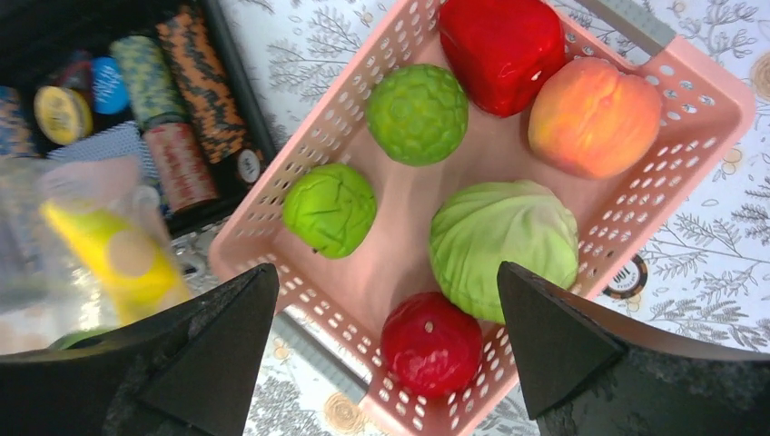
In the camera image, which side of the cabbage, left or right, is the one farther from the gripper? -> right
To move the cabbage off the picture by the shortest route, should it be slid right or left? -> right
